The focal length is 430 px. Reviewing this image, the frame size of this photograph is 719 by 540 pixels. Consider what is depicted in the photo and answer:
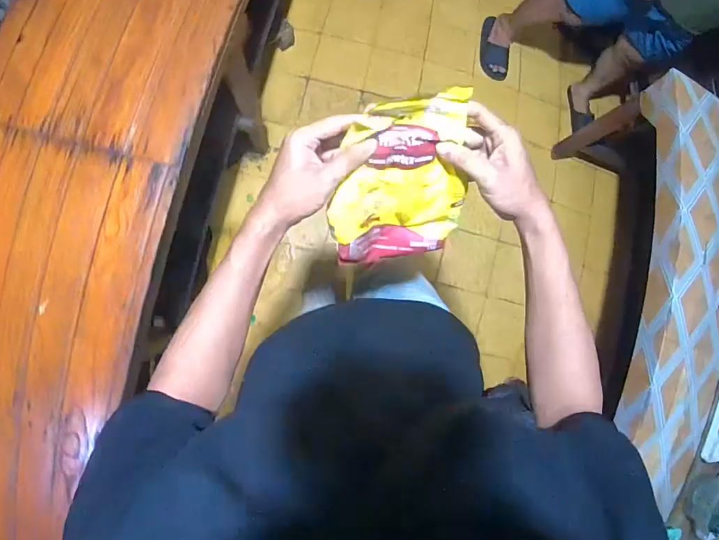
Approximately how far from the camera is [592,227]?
4.977 feet

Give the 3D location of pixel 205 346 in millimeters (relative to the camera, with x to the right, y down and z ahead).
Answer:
(-143, 74, 386)

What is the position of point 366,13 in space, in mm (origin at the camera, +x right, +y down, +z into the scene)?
(62, -980, 1454)

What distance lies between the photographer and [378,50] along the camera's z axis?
1.47 meters

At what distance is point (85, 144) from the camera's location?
59.7cm

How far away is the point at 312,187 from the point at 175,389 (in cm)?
23.1

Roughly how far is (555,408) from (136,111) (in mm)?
733

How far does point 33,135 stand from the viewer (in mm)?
581

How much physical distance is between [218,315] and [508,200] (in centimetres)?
29.7

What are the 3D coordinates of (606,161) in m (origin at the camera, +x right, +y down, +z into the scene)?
(0.973, -0.383, 1.424)

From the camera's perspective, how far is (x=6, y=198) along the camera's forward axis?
573 millimetres

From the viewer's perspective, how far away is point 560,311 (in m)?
0.40

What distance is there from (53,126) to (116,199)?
202 millimetres

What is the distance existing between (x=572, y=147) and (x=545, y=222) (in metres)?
1.29

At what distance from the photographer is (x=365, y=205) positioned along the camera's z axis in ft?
1.46

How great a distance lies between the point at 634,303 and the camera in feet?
4.06

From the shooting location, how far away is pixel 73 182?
59.3cm
